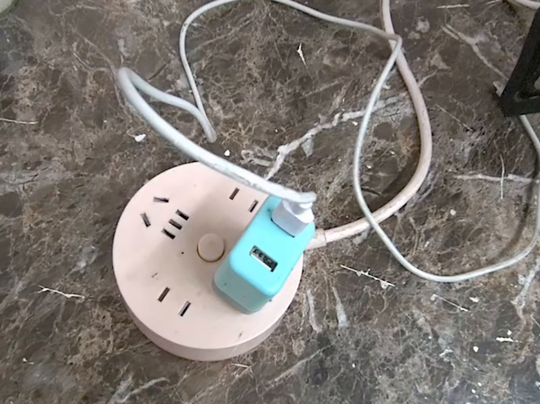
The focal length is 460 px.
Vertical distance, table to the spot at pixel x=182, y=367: 0.0 inches
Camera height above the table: 10.0 inches
